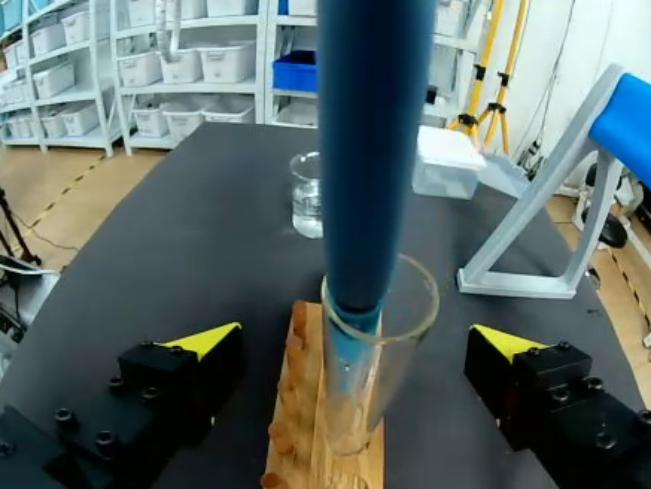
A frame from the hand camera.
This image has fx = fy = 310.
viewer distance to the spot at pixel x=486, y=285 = 31 cm
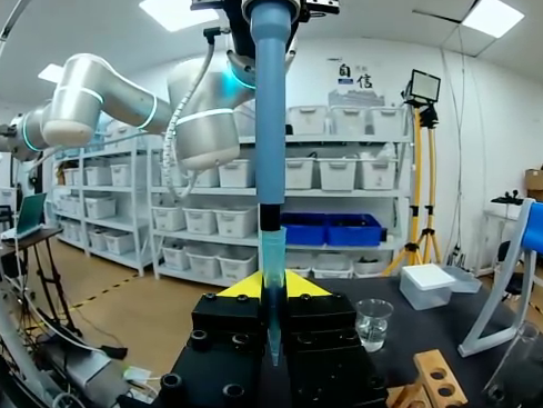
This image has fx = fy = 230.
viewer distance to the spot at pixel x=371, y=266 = 191 cm
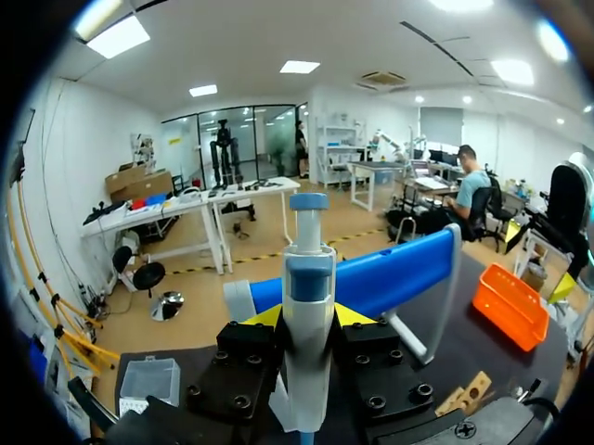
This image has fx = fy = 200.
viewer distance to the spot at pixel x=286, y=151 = 547 cm
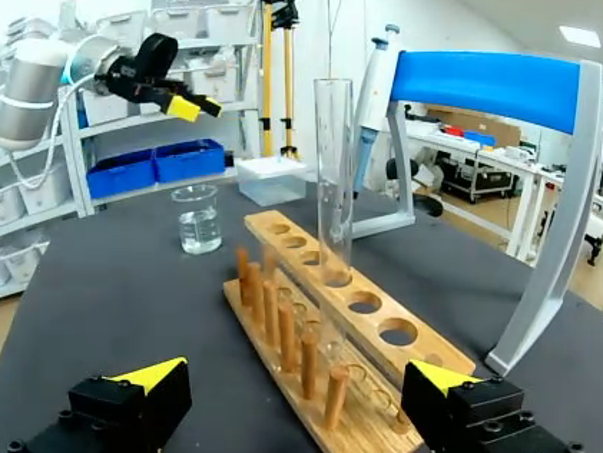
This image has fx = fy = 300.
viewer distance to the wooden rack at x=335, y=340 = 22 cm
